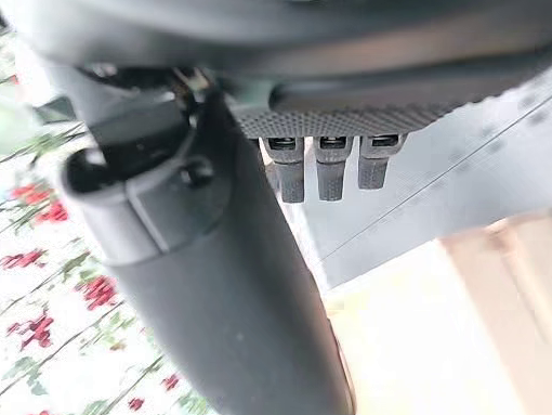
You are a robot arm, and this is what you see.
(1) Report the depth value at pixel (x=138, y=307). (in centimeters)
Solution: 6.7 cm
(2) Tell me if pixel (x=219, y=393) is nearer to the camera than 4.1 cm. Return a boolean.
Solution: False
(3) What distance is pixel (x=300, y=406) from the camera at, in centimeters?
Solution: 9.0 cm
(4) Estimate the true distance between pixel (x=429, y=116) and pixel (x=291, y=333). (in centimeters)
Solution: 6.1 cm
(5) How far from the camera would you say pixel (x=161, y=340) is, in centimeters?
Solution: 7.1 cm
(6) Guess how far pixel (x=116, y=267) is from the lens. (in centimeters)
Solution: 6.1 cm
